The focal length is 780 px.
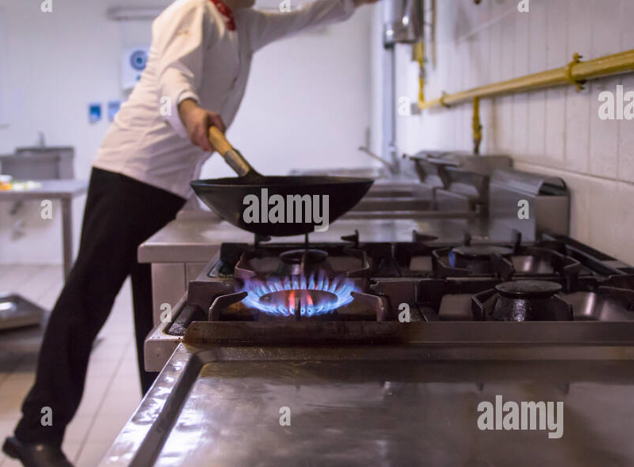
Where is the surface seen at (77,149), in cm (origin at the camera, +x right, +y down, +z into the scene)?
(-186, -65, 599)

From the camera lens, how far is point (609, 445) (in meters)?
0.64

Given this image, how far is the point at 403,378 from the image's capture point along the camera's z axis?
799 millimetres

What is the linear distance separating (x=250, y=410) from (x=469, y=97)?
191 cm

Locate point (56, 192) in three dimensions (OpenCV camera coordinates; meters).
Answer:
(-1.12, -0.18, 3.31)

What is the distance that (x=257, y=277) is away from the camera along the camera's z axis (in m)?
1.10

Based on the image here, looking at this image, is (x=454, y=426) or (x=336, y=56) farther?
(x=336, y=56)

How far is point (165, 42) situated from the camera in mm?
1941

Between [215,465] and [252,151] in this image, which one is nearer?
[215,465]

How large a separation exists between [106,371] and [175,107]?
1.88 metres

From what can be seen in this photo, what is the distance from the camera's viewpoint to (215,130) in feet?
4.74

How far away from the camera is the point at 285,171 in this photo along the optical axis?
6063 mm

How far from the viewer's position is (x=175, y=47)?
6.18 feet

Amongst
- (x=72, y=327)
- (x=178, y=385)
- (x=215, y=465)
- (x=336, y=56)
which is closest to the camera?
(x=215, y=465)

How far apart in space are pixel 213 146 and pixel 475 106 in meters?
1.18

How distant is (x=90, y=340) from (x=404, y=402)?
5.03 feet

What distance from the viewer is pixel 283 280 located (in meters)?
1.10

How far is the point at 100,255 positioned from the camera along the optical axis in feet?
6.69

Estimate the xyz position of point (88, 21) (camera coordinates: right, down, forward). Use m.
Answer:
(-1.73, -1.61, 5.88)

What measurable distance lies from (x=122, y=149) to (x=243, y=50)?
47 centimetres

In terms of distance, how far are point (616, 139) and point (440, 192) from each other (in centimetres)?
90

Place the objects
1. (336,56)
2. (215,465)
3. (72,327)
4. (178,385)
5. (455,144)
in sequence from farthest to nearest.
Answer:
(336,56) > (455,144) > (72,327) > (178,385) > (215,465)

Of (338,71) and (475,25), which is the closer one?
(475,25)
